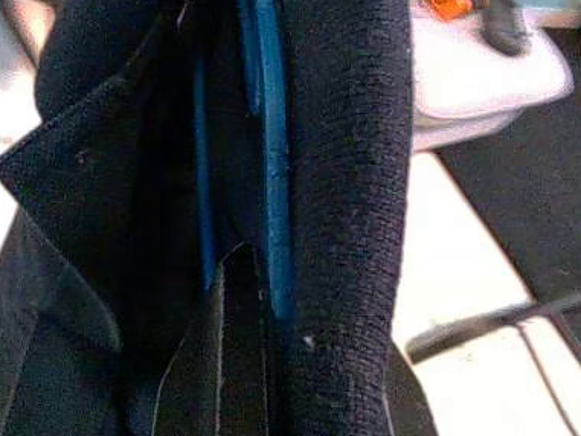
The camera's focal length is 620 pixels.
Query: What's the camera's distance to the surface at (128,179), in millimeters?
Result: Approximately 129mm.
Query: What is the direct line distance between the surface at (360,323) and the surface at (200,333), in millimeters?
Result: Approximately 23mm.
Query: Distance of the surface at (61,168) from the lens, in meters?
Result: Approximately 0.118m.
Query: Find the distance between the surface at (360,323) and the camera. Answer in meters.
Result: Approximately 0.068m.
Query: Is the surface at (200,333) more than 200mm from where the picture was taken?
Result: No.
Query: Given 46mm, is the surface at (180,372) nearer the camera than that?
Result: No.
